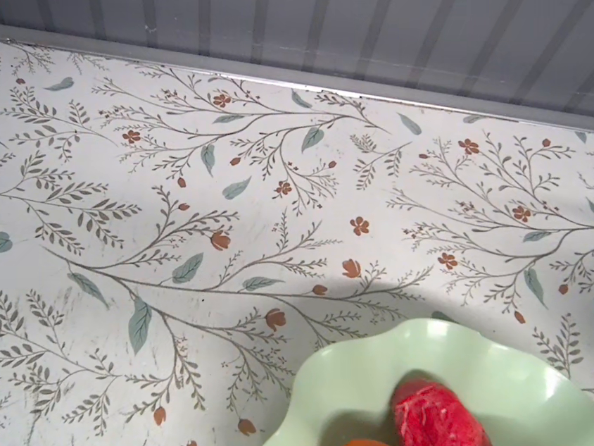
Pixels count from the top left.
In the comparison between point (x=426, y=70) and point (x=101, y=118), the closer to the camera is point (x=101, y=118).
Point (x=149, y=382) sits 0.30 meters from the camera.
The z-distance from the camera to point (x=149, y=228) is 0.36 meters.
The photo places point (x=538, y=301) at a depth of 0.39 meters.
